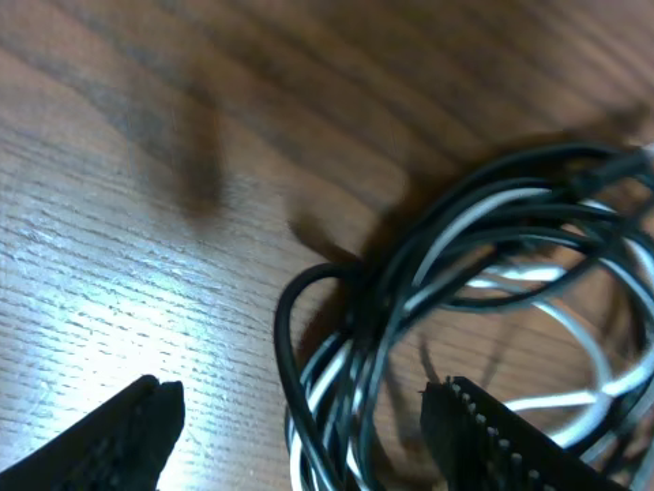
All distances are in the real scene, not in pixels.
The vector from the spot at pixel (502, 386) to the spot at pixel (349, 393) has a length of 7.6 cm.
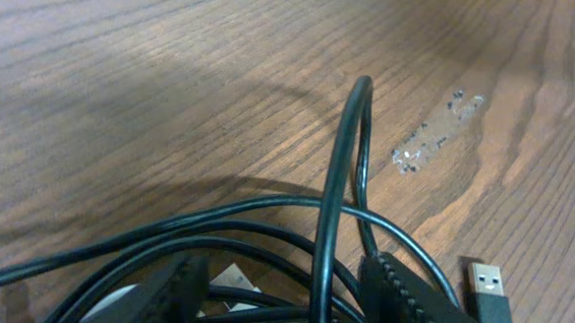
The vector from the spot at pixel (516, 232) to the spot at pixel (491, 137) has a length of 5.5 cm.
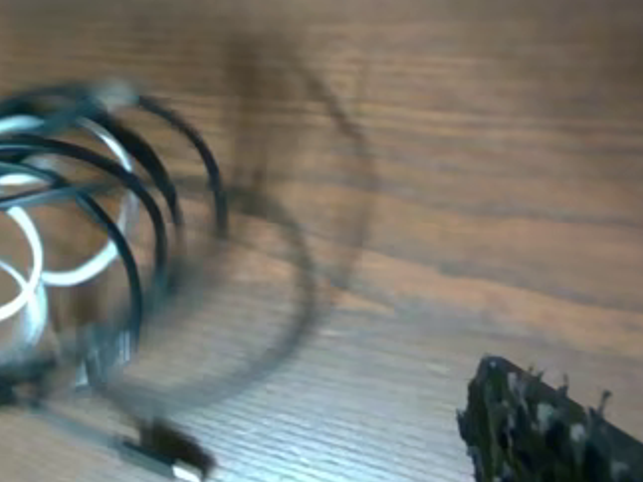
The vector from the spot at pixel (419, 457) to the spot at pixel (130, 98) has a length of 22.1 cm.
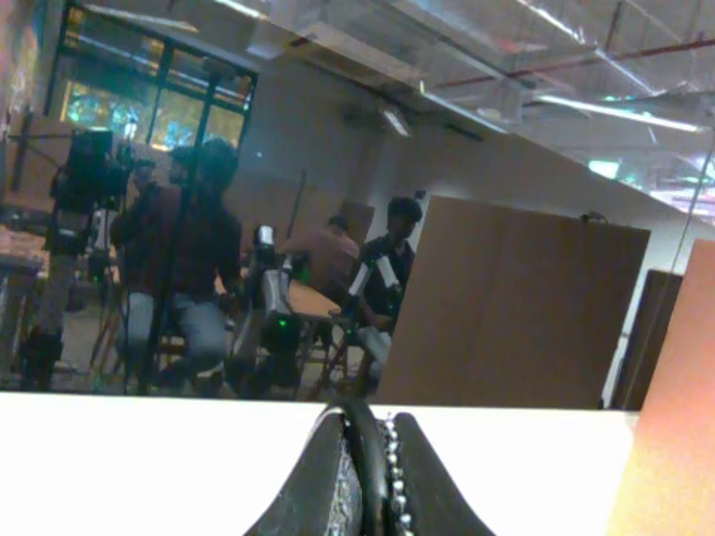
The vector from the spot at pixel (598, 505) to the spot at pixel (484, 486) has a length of 35.8 cm.
